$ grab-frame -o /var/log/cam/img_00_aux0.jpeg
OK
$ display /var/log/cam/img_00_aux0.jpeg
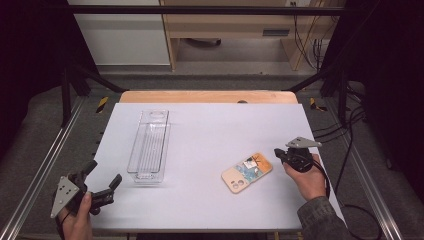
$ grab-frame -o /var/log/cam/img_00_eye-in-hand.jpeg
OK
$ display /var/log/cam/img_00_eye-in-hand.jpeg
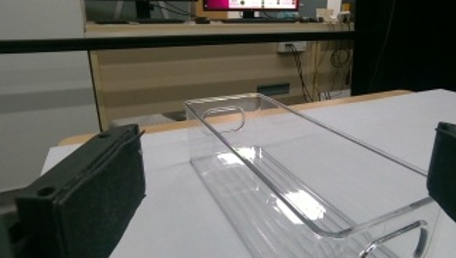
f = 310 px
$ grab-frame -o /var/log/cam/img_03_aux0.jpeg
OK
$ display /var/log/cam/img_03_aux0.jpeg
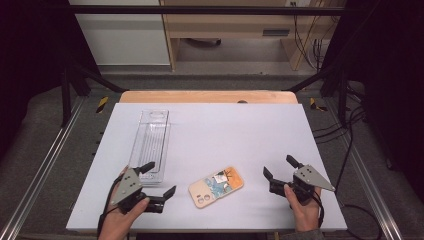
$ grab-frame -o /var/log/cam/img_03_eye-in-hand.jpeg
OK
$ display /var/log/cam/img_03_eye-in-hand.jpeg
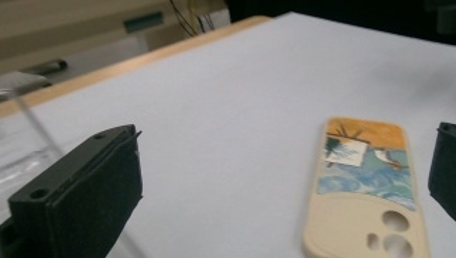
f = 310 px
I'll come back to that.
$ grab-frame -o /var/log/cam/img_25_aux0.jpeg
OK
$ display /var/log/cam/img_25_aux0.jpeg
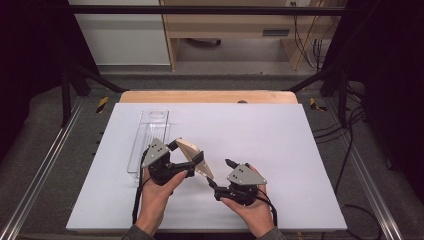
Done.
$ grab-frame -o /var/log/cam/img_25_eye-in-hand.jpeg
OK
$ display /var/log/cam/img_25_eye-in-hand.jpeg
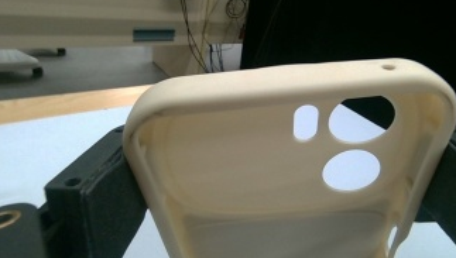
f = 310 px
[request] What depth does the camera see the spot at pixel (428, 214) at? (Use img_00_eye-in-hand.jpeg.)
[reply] About 6.3 inches
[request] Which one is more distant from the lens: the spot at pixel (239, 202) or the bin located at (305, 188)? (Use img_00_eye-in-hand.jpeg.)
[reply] The bin located at (305, 188)
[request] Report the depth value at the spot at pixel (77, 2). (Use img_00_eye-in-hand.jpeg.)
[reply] About 49.1 inches
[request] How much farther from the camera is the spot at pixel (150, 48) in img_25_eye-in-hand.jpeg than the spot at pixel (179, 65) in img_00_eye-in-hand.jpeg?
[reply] 35.0 inches
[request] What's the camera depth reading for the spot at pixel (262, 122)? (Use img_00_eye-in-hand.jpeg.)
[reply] About 14.3 inches
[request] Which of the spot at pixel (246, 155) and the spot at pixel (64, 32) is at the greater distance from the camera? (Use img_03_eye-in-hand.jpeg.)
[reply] The spot at pixel (64, 32)
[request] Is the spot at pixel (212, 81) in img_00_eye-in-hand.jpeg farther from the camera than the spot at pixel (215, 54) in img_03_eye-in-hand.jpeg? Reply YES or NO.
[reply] YES
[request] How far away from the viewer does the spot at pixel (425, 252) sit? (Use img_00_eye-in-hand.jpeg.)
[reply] About 6.9 inches
